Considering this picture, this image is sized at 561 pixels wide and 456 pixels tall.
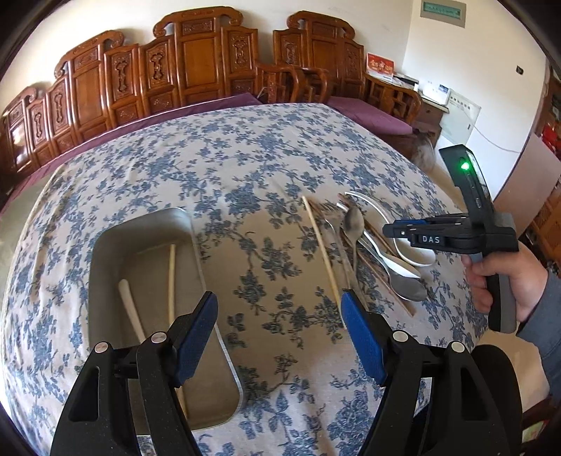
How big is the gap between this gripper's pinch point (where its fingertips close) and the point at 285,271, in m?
0.10

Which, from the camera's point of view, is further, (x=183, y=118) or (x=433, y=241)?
(x=183, y=118)

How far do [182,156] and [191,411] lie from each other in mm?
422

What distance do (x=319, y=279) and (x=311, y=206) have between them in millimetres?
115

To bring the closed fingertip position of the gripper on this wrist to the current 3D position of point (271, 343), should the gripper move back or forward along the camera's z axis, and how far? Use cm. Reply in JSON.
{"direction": "forward", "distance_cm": 5.3}

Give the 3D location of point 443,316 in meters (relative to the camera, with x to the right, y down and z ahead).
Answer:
(0.204, 0.098, 0.199)

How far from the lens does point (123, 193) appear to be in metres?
0.30

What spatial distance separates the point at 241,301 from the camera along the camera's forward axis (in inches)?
8.22

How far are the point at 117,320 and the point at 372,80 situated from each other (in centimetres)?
175.4

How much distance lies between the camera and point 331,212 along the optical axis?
0.980ft

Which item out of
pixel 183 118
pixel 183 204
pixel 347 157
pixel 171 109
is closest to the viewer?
pixel 183 204

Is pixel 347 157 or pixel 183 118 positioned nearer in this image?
pixel 347 157

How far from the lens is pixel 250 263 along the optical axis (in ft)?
0.78

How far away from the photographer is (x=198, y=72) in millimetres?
882

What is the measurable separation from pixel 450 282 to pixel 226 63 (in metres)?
1.37

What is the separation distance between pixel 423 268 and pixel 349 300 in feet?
0.69

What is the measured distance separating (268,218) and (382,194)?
20.7 cm

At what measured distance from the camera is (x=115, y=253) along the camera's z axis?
20.1 centimetres

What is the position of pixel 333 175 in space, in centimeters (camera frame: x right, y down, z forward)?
(9.4, -11.1, 36.1)

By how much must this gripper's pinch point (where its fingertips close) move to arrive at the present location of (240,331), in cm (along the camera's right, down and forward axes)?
(-3.7, 5.3, 5.8)

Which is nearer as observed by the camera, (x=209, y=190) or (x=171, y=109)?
(x=209, y=190)

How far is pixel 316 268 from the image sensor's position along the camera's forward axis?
0.24 m

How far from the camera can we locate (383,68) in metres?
1.16

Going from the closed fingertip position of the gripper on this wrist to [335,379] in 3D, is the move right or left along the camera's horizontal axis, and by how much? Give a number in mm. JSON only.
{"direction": "right", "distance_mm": 51}

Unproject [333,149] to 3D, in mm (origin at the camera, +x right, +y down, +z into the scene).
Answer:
(115, -192, 428)

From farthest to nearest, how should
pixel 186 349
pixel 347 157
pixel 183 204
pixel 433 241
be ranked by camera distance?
1. pixel 347 157
2. pixel 183 204
3. pixel 433 241
4. pixel 186 349

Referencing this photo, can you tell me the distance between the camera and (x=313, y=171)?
364mm
